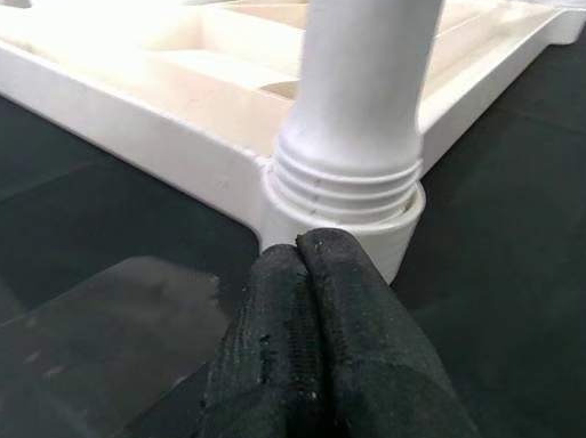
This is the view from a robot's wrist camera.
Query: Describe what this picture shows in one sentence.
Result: A white post with rings around its base stands in a round corner holder of a white plastic frame on a dark surface, with two black gripper fingers close by in front.
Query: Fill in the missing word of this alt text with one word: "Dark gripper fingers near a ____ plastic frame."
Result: white
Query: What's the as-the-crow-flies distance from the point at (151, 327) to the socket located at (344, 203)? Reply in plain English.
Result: A straight line from the point at (151, 327) to the socket located at (344, 203) would be 6.9 centimeters long.
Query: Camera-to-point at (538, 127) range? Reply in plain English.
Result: The camera sees the point at (538, 127) at a depth of 29.3 centimeters.
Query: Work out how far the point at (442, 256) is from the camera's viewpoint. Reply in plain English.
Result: The camera sees the point at (442, 256) at a depth of 18.0 centimeters.
